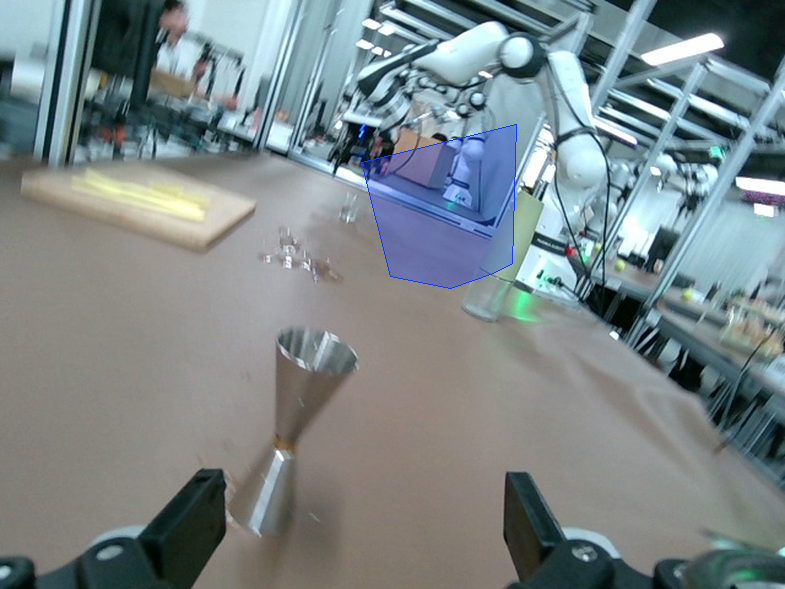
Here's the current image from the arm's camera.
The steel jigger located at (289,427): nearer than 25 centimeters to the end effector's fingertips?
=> Yep.
